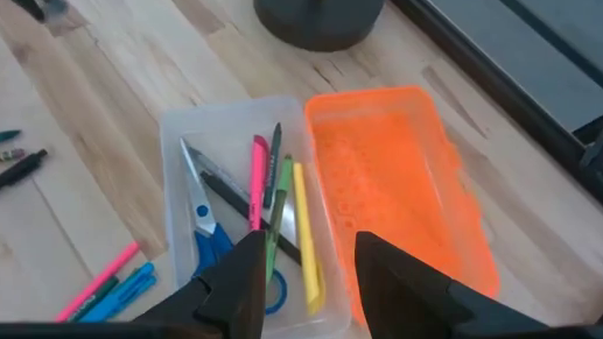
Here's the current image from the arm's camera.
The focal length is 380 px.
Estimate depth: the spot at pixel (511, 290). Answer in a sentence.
Relative to the camera, the spot at pixel (511, 290) sits at a depth of 0.365 meters.

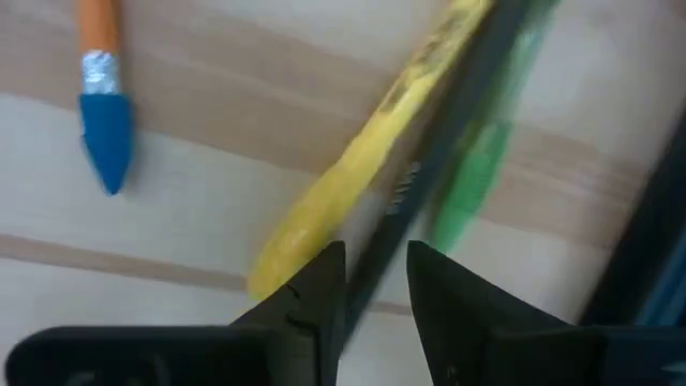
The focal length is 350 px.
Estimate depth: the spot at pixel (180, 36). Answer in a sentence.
Relative to the camera, the spot at pixel (180, 36) sits at a depth of 0.087 meters.

